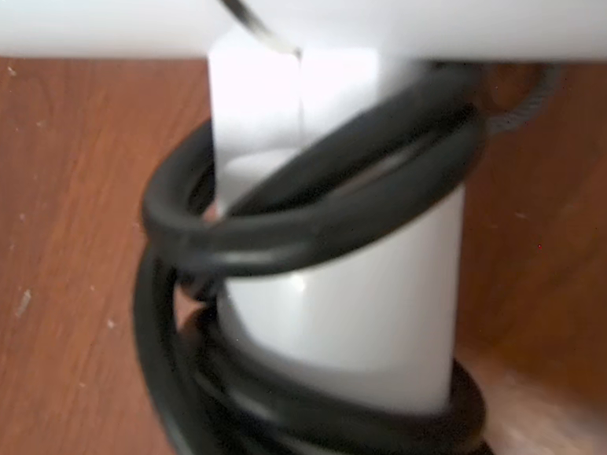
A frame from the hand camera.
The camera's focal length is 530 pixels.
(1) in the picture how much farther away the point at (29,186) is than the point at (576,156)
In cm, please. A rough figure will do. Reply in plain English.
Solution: Roughly 7 centimetres farther from the camera.
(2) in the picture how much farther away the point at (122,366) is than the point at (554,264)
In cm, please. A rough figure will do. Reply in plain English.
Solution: Roughly 6 centimetres farther from the camera.
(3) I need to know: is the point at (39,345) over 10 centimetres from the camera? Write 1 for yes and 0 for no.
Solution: 1
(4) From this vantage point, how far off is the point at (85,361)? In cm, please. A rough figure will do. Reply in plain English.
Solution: It's 18 centimetres away.
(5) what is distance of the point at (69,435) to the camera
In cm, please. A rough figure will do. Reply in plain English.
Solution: Close to 19 centimetres.
